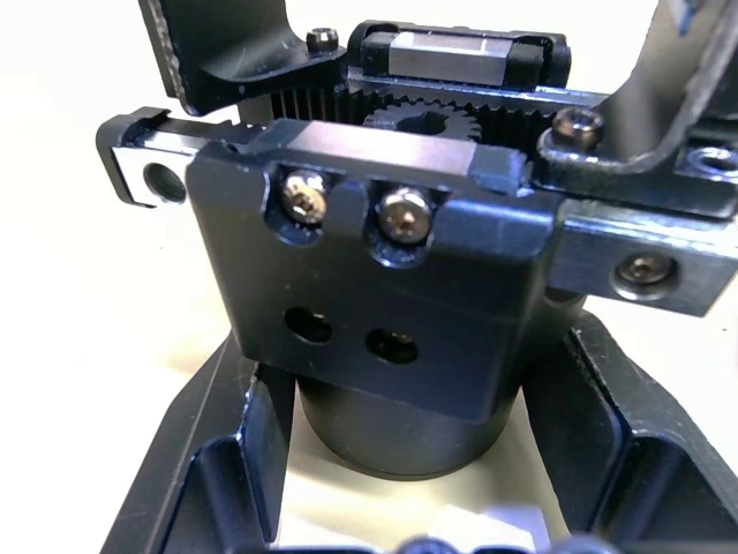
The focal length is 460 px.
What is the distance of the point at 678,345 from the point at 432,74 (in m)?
0.086

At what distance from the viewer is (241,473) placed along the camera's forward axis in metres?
0.062

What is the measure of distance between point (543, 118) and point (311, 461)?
7.2 cm

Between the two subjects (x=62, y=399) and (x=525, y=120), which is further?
(x=62, y=399)

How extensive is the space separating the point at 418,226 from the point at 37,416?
91 mm

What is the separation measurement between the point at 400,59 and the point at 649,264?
0.046 m

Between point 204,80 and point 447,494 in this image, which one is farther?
point 447,494

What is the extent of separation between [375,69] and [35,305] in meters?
0.101

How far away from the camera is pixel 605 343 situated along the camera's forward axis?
68mm

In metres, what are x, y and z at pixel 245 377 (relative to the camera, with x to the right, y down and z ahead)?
(-0.018, 0.016, 0.067)

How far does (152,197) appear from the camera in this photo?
0.216 feet

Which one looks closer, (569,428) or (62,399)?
(569,428)

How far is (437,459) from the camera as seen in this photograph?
7.6cm

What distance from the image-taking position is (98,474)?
8.3 cm

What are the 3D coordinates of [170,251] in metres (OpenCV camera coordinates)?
(-0.055, -0.006, 0.127)

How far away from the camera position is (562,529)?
0.261ft

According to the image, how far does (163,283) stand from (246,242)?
0.077 meters

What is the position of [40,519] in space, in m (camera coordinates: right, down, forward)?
(-0.056, 0.043, 0.077)

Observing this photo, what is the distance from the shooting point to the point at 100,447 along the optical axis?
8.6cm

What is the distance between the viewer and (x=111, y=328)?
0.351 feet

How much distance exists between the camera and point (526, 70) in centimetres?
6.5
